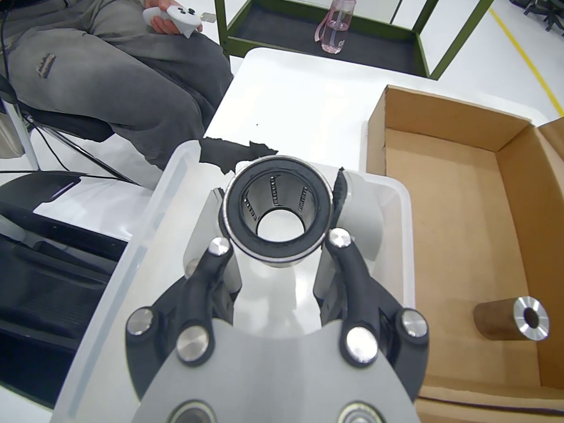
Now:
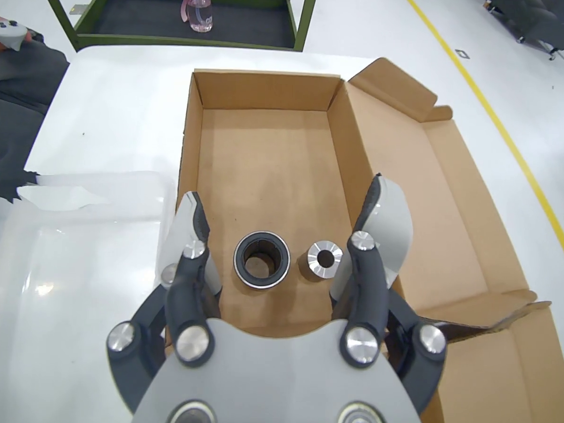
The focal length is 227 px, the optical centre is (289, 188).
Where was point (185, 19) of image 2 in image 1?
[317, 39]
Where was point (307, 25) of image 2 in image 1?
[450, 60]
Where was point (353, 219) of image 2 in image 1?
[533, 280]
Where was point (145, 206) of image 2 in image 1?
hidden
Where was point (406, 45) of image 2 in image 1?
[514, 95]
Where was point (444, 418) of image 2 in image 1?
out of view
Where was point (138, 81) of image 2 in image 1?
[308, 87]
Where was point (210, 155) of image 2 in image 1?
hidden
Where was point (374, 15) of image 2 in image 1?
[482, 61]
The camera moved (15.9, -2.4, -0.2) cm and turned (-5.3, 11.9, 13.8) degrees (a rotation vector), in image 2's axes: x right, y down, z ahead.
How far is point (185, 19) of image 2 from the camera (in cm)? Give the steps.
Match in image 1: (317, 39)
Lens distortion: too large to triangulate
Estimated depth: about 73.6 cm
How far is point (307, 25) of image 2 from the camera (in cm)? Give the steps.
Match in image 1: (450, 60)
Lens distortion: too large to triangulate
Estimated depth: about 59.9 cm
